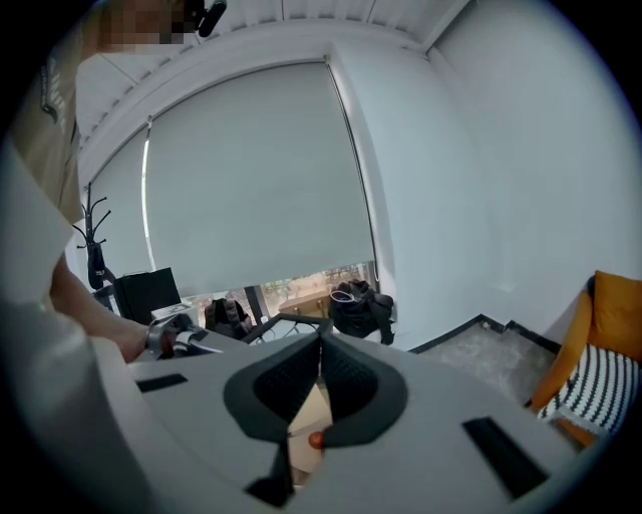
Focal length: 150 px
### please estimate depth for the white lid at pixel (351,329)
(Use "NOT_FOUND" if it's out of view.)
NOT_FOUND

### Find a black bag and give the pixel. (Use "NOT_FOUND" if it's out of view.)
(361,306)

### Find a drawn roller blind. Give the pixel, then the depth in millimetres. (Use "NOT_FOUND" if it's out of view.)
(251,182), 819 millimetres

